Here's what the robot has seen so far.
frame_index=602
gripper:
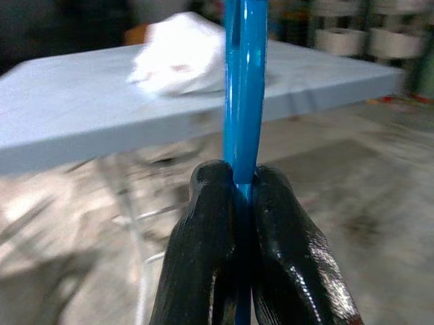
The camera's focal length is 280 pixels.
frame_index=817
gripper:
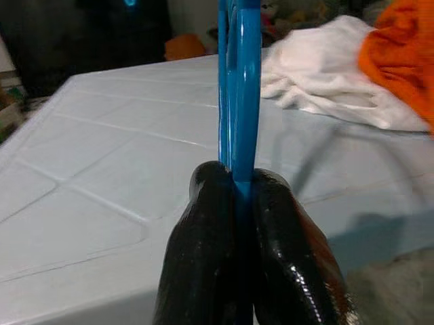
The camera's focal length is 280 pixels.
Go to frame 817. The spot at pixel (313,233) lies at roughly 0.06 m from the camera.
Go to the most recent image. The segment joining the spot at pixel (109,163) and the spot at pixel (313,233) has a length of 0.22 m.
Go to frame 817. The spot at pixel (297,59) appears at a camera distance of 0.37 m.
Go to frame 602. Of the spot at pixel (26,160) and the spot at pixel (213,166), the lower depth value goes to the spot at pixel (213,166).
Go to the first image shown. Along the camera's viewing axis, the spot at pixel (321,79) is 0.44 m out.
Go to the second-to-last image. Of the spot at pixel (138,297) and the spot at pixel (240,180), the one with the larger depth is the spot at pixel (138,297).
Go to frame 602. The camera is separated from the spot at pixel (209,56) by 0.39 m.
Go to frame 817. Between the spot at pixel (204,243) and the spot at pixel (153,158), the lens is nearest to the spot at pixel (204,243).
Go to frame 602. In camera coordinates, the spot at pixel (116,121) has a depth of 0.34 m.
